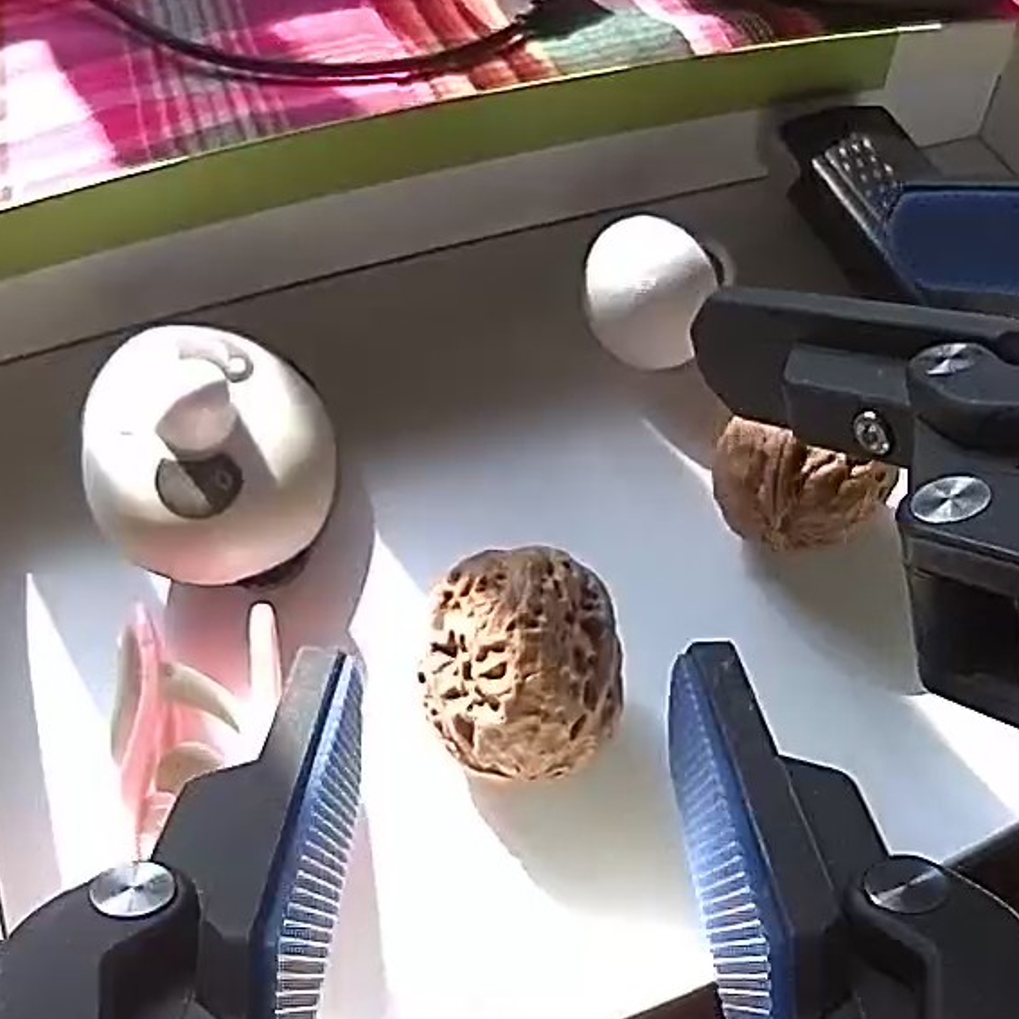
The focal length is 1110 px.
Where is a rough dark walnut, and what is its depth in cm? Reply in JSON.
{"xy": [527, 644], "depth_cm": 13.3}
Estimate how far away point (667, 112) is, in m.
0.21
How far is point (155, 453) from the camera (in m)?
0.16
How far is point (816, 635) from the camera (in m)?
0.17
